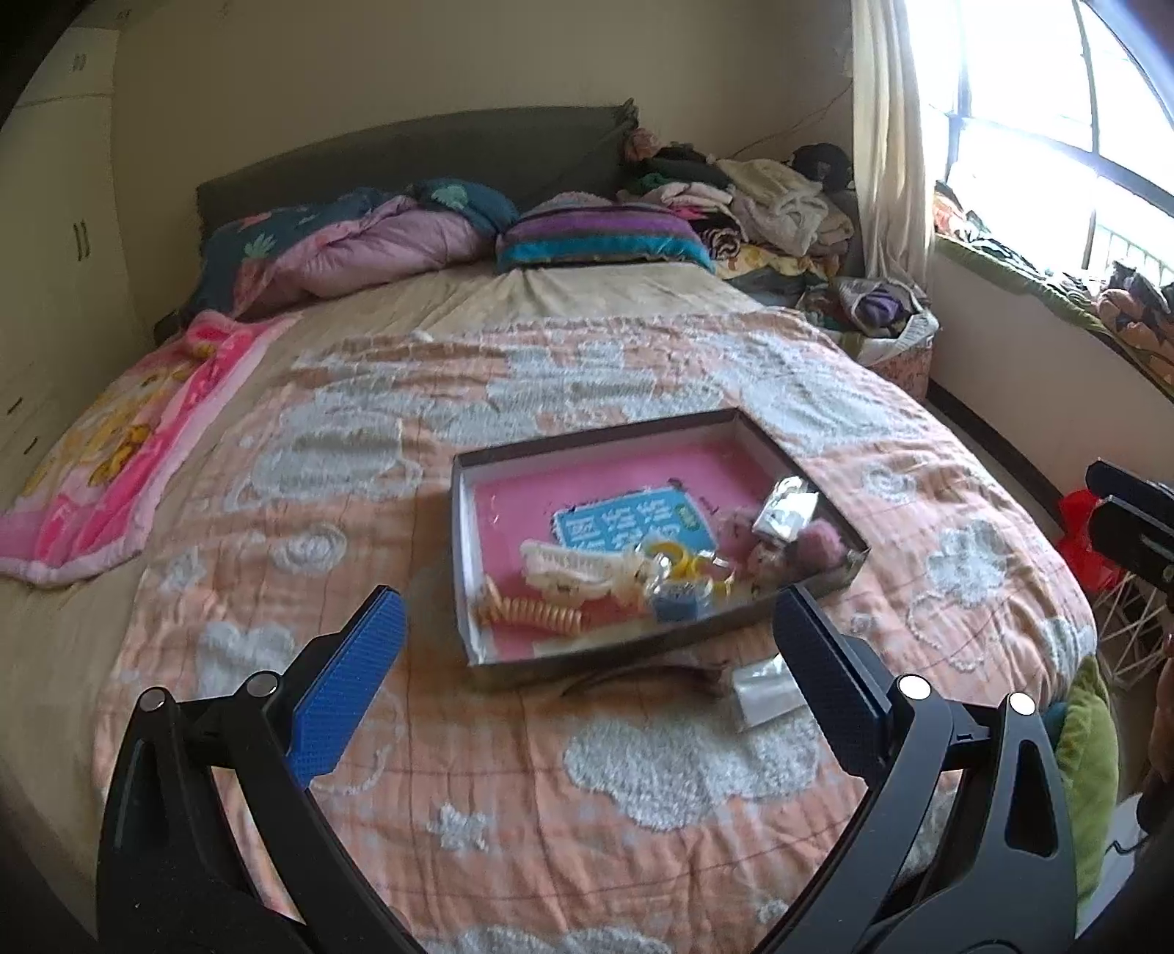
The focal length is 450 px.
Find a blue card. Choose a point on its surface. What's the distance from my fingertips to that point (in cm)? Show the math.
Where the fingertips would meet: at (584, 585), depth ≈ 13.1 cm
Blue card: at (613, 525), depth ≈ 37.9 cm
Ahead = object depth - fingertip depth = 37.9 - 13.1 = 24.8 cm
Right of the fingertips ≈ 2.4 cm
Down from the fingertips ≈ 1.4 cm
Straight-line distance = sqrt(ahead^2 + right^2 + down^2) = sqrt(24.8^2 + 2.4^2 + 1.4^2) = 25.0 cm
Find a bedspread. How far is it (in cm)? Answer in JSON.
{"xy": [527, 820], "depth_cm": 19.7}
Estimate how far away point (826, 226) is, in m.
1.468
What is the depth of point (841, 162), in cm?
148.5
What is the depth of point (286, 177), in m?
1.418
